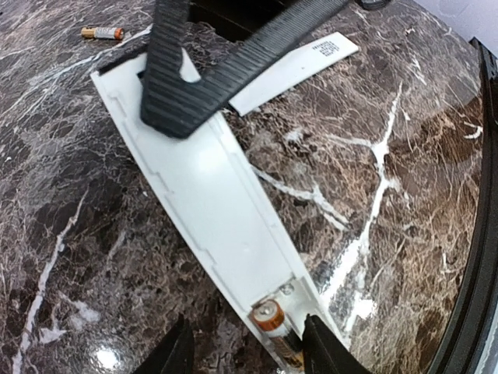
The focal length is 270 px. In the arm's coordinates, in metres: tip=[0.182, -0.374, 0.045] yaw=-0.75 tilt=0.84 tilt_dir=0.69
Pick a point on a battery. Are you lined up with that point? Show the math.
Battery: pixel (268, 315)
Spot straight below the gripper: (248, 329)
Offset right in the image ≈ 0.004 m
Offset up in the image ≈ 0.007 m
Image right, in the arm's axes = (cos(yaw), sin(yaw)) = (cos(-0.75), sin(-0.75)) = (0.732, -0.682)
Image up, in the arm's axes = (-sin(yaw), cos(yaw)) = (0.682, 0.732)
Move = offset right × image right + offset up × image up = 0.004 × (0.732, -0.682) + 0.007 × (0.682, 0.732) = (0.008, 0.002) m
New position = tip + move = (0.182, -0.374) + (0.008, 0.002) = (0.190, -0.372) m
Length of the move = √(0.008² + 0.002²) = 0.008 m
Lined up (within 0.02 m)? 0.008 < 0.02, so yes
